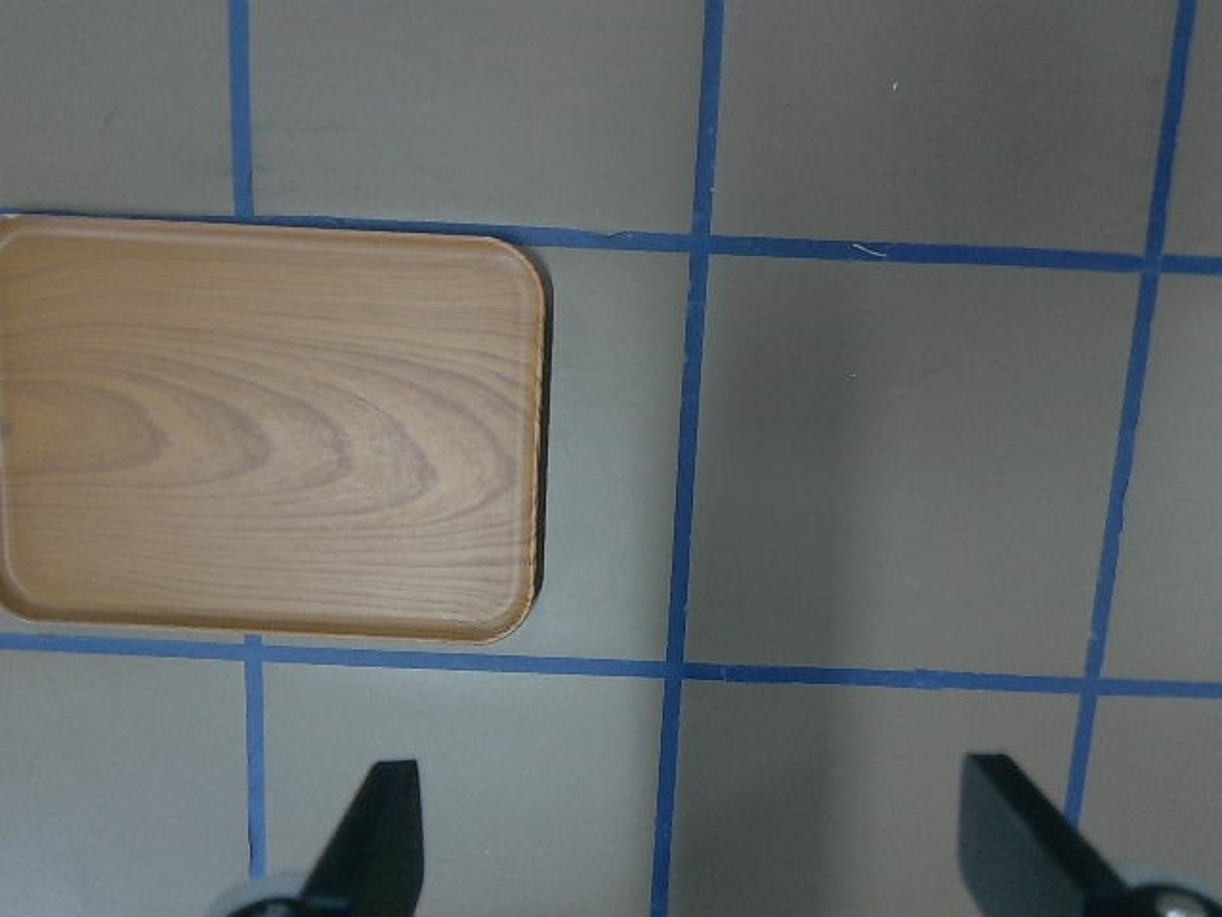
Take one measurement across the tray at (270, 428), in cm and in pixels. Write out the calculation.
Real size ≈ 22.5 cm
Edge pixels: (257, 628), (277, 228)
Apparent size = √((277 − 257)² + (628 − 228)²) = 400 px
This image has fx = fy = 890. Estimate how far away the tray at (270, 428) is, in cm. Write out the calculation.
Depth = focal length × real size ÷ apparent size = 890 × 22.5 ÷ 400 = 50.1 cm
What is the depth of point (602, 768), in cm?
52.5
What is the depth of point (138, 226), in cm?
47.3
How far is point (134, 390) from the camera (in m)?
0.487
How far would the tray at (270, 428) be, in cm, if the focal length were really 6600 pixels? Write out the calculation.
Depth = focal length × real size ÷ apparent size = 6600 × 22.5 ÷ 400 = 371.2 cm
